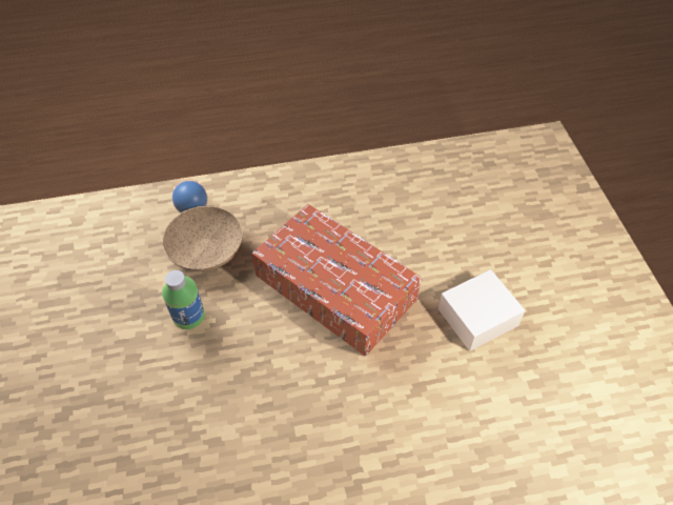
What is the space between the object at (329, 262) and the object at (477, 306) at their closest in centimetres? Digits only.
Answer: 4.0
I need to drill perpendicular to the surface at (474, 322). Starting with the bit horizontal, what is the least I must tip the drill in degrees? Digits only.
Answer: 90
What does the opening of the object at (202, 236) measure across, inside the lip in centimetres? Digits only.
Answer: 14.1
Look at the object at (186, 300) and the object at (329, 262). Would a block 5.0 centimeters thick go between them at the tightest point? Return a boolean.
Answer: true
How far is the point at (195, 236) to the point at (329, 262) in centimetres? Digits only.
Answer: 28.4
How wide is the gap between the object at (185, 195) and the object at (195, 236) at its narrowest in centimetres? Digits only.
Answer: 0.7
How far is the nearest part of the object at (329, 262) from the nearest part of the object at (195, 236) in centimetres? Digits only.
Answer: 3.9
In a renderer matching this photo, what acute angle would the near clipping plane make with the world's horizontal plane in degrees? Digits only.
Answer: 36
